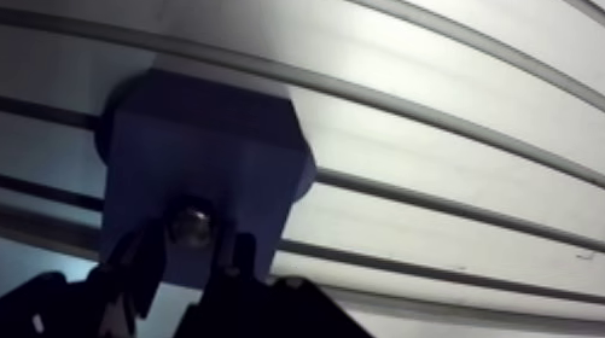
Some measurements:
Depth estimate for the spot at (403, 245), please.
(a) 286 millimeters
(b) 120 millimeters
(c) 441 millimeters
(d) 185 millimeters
(a) 286 millimeters
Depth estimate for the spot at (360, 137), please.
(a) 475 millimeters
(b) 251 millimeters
(b) 251 millimeters
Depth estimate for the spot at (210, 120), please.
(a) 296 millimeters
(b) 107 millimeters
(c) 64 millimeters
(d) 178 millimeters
(d) 178 millimeters
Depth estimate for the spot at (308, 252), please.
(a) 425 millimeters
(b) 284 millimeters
(b) 284 millimeters
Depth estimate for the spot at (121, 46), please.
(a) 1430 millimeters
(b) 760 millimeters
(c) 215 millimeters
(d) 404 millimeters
(c) 215 millimeters
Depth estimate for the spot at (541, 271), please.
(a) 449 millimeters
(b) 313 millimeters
(b) 313 millimeters
